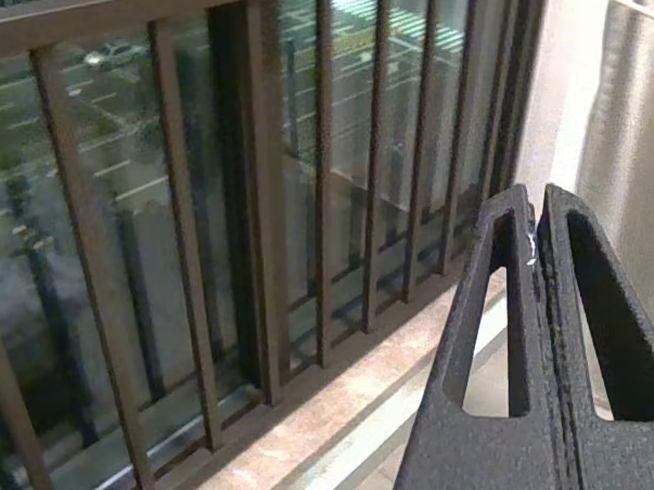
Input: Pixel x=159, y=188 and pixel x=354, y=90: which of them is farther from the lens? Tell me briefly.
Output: Looks like pixel x=354, y=90.
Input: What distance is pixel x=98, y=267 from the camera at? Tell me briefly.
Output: Somewhere near 958mm.
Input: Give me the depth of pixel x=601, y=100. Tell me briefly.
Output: 947mm from the camera.
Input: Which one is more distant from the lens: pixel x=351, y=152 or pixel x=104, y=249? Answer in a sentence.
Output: Pixel x=351, y=152 sits farther back.
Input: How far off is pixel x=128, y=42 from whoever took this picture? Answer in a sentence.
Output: Its depth is about 862mm.
